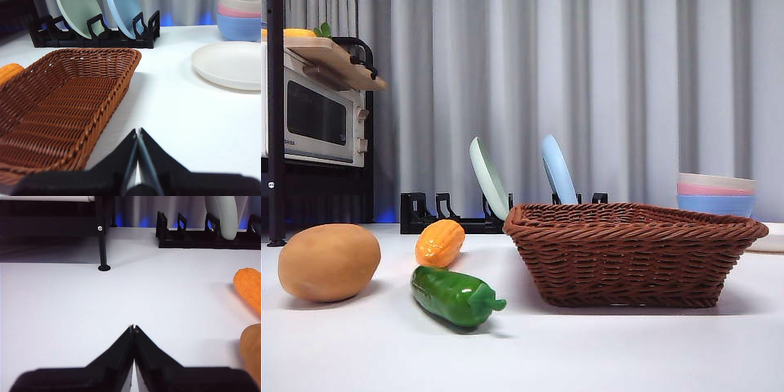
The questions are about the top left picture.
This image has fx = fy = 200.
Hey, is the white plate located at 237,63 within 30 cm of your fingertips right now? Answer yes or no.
No
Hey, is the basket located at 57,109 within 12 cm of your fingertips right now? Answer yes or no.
No
